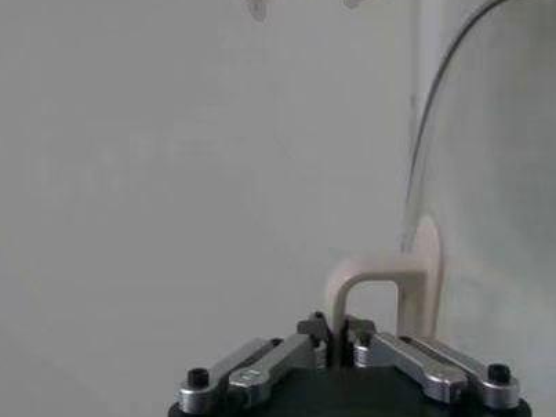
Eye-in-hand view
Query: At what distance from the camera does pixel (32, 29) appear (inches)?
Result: 22.3
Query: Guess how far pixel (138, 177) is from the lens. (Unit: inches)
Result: 23.5
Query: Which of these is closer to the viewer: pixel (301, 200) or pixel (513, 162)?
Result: pixel (513, 162)
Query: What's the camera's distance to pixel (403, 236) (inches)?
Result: 24.0
